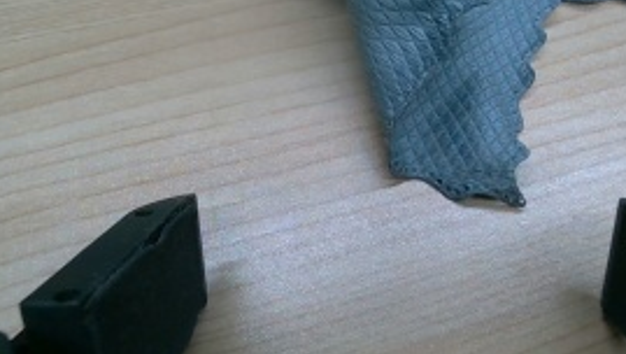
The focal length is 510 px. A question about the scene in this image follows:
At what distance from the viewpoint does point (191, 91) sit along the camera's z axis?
13.1 cm

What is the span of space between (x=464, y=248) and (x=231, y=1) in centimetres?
9.5

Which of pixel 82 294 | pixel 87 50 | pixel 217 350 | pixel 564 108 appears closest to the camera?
pixel 82 294

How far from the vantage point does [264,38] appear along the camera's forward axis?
0.14 meters

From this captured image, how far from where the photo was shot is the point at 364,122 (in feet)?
0.40

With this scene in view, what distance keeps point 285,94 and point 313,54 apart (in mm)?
15

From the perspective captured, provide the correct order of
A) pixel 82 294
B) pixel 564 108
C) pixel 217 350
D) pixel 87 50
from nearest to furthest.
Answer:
pixel 82 294 → pixel 217 350 → pixel 564 108 → pixel 87 50

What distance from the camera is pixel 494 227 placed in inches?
4.17

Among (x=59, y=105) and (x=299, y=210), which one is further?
(x=59, y=105)

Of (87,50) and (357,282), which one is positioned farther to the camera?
(87,50)

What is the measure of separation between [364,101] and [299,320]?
0.06m

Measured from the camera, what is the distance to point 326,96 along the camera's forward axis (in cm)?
12.7

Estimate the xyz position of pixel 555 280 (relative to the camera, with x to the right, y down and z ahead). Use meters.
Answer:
(0.050, 0.021, 0.099)

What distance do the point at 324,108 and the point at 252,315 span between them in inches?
2.09

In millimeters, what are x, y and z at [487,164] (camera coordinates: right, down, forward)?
(38, -3, 108)

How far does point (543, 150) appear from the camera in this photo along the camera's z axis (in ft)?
0.38

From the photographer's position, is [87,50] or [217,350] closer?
[217,350]

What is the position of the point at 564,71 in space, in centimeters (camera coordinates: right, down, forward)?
(6.5, -2.8, 12.7)

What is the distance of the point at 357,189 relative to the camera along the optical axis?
0.372ft

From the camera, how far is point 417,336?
0.10 m

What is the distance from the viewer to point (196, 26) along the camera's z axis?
0.14m

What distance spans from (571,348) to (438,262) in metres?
0.03

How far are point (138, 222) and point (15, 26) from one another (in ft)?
0.33
